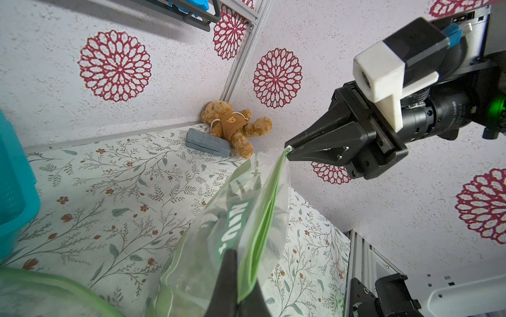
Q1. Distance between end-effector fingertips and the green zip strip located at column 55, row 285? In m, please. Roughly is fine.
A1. 0.34 metres

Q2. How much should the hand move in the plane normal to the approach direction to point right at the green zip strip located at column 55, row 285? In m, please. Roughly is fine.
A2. 0.27 metres left, then 0.18 metres down

